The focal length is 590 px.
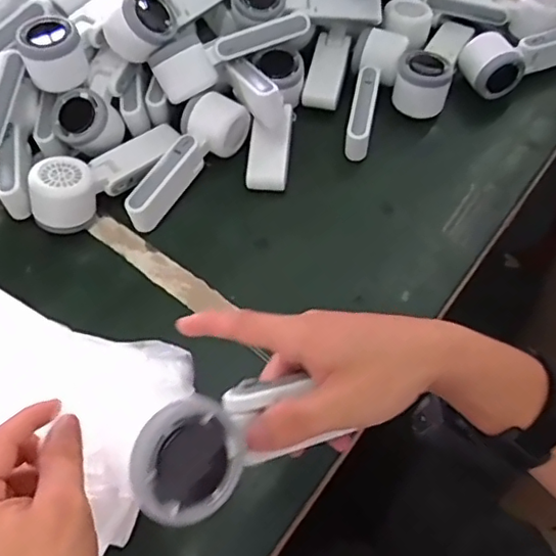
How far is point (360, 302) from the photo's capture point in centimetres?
55.2

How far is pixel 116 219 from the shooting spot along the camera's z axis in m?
0.586

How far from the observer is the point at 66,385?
18.40 inches

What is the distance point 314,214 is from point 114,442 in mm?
283

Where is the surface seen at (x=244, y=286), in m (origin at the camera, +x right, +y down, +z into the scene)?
(-0.031, 0.008, 0.551)

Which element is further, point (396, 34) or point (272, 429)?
point (396, 34)

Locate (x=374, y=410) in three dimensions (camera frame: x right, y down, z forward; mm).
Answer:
(54, 73, 333)

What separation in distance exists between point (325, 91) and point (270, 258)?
211 mm

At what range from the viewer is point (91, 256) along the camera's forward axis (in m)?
0.569

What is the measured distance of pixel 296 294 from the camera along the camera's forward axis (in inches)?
21.82

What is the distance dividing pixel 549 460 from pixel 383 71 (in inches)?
17.37

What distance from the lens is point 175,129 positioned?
626 mm

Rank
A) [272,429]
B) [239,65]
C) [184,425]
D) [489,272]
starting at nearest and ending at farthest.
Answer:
[184,425], [272,429], [239,65], [489,272]

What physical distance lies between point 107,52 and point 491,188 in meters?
0.425

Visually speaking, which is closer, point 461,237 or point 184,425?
point 184,425

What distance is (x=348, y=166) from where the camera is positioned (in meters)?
0.618

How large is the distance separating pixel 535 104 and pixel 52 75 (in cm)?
52.9

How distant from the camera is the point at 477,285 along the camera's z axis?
4.886ft

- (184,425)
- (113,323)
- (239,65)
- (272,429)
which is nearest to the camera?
(184,425)

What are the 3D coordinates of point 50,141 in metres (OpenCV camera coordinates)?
(-0.231, -0.139, 0.593)

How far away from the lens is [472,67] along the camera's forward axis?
654 millimetres

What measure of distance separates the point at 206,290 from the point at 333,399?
246mm

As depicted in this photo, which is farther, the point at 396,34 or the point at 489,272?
the point at 489,272
